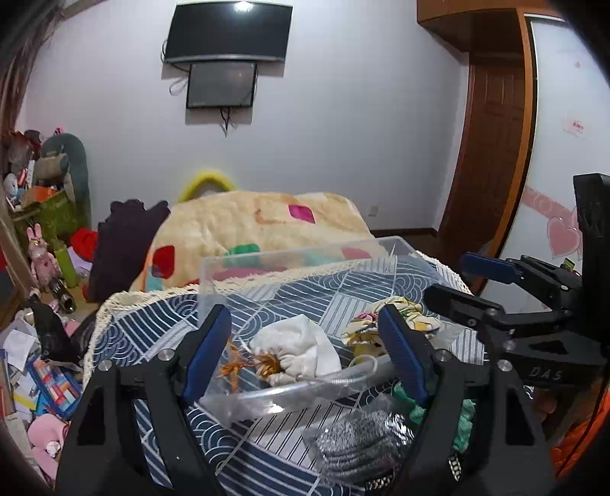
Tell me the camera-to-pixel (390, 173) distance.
1.77 m
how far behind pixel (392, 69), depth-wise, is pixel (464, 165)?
0.45 m
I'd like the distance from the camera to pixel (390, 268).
0.34 m
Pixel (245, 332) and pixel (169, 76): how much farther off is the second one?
0.69 m
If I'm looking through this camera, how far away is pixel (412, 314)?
0.19 m
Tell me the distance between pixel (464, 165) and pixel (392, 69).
1.11 m
